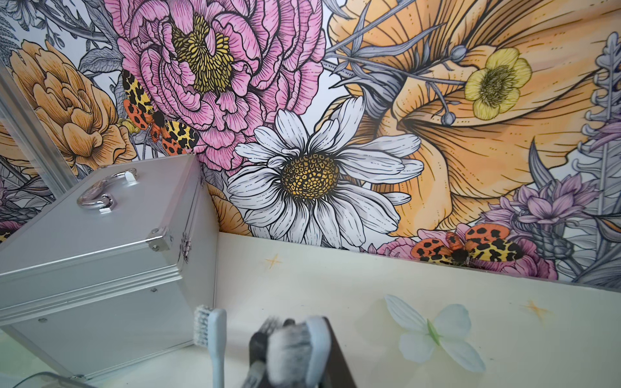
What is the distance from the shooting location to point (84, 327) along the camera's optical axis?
0.218 m

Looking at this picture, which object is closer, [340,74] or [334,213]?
[340,74]

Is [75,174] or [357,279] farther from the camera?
[75,174]

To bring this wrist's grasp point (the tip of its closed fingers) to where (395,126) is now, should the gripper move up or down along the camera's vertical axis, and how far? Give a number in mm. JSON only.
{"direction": "up", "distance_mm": 146}

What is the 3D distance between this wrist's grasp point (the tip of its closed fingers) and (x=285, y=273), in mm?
278

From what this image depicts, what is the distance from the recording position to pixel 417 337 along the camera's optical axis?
0.886 ft

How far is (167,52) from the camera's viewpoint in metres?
0.327

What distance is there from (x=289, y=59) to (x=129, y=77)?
0.288 m

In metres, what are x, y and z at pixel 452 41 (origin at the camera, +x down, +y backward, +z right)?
(-0.163, -0.235, 0.161)

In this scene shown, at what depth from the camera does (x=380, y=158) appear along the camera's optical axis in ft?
1.044

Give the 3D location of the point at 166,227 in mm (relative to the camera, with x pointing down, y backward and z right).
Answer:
(23, -212, -135)

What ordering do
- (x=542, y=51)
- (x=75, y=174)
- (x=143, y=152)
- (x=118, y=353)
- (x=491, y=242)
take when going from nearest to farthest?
(x=542, y=51)
(x=118, y=353)
(x=491, y=242)
(x=143, y=152)
(x=75, y=174)

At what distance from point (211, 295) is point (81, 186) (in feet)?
0.751

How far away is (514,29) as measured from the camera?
219 millimetres

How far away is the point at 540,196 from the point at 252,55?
426mm

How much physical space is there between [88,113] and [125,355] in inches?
17.10

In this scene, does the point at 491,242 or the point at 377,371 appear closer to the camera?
the point at 377,371

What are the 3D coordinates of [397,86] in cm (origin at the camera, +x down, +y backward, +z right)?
(-13.4, -26.9, 11.5)

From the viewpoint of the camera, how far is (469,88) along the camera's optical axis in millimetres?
251

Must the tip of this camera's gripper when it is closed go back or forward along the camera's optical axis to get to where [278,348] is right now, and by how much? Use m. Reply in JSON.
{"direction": "back", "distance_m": 0.026}

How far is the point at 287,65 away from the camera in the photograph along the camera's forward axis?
0.291m

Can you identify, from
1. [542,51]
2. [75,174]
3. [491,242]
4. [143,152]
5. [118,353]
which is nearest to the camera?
[542,51]

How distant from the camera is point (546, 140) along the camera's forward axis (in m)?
0.256

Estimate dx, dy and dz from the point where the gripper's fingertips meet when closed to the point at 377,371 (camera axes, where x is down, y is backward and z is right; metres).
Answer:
(0.127, -0.149, 0.081)

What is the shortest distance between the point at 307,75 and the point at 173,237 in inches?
9.65

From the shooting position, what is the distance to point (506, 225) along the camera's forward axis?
0.320 metres

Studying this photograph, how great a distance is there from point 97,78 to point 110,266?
0.371m
